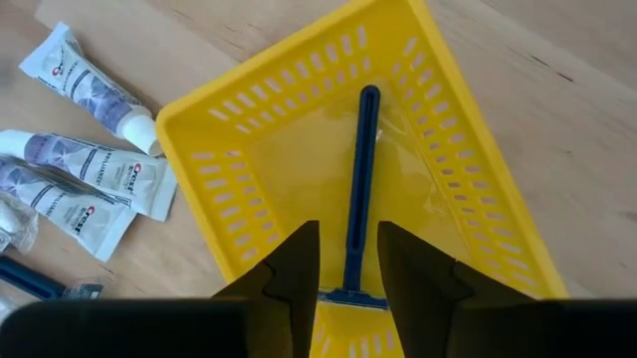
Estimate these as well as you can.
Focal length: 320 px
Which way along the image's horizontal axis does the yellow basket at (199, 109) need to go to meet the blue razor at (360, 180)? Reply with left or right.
right
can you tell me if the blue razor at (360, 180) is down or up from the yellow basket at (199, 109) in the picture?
down
